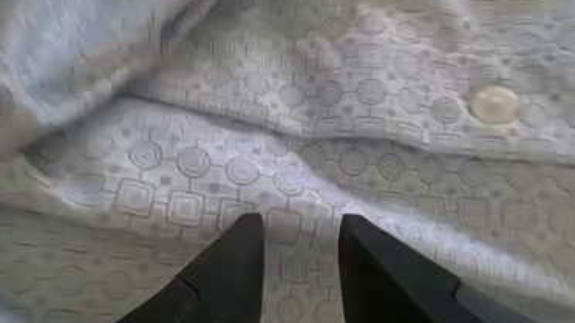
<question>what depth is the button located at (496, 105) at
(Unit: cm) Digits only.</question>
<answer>13</answer>
